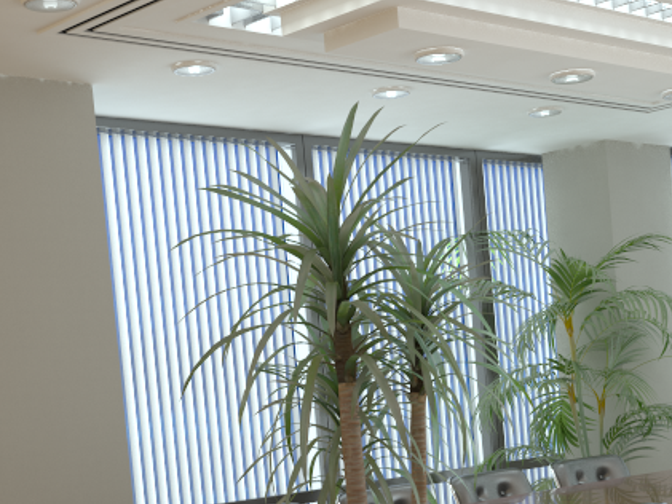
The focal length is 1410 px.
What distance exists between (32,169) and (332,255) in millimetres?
4179

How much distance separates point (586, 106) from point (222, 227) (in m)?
2.37

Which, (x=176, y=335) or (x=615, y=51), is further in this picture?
(x=176, y=335)

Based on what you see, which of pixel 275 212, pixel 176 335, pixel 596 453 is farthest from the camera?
pixel 596 453

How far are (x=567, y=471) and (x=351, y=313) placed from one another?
212 inches

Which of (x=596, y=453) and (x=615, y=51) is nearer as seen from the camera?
(x=615, y=51)

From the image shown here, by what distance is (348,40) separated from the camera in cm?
622

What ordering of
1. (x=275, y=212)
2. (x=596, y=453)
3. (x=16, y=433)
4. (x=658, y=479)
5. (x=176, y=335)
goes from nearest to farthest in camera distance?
1. (x=275, y=212)
2. (x=16, y=433)
3. (x=658, y=479)
4. (x=176, y=335)
5. (x=596, y=453)

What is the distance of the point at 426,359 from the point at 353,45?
301 cm

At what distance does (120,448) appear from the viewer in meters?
7.25

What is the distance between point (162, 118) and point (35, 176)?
141 centimetres

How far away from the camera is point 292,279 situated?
921 centimetres

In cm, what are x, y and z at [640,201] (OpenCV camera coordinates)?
(226, -37, 1047)

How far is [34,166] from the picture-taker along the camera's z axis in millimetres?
7173

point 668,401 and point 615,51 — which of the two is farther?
point 668,401

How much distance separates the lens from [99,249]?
735cm

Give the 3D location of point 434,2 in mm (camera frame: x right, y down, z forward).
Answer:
(411, -1004, 5972)

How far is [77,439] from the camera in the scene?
710cm

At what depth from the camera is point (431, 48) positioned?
6387 millimetres

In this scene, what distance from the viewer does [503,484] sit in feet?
26.5

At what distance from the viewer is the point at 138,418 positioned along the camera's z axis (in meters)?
8.29

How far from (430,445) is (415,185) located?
1.82 meters

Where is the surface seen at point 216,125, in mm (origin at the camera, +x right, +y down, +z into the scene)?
(-706, -737, 8738)
